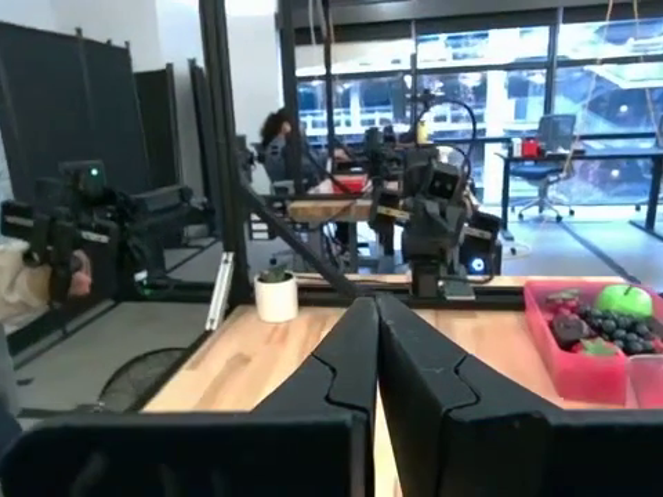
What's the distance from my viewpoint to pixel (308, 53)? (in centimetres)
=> 443.8
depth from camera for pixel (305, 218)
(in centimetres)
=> 190.8
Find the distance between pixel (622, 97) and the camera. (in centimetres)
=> 443.5
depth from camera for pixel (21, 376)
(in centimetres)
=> 232.5
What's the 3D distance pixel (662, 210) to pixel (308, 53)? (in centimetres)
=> 405.8
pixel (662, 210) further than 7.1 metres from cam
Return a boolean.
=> False
